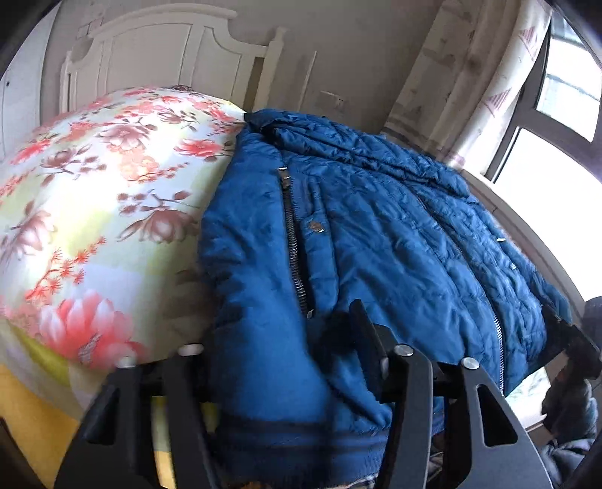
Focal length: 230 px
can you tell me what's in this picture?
a blue quilted jacket is laid out on a bed with floral bedding and a white headboard, next to a window, with black gripper fingers in the foreground.

Is the blue quilted jacket at (376, 233) at less than 0.38m from the camera?
Yes.

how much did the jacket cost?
i can't tell the price from a photo.

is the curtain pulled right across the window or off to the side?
it's off to the side, leaving much of the window uncovered.

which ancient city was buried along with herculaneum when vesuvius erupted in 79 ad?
that was pompeii.

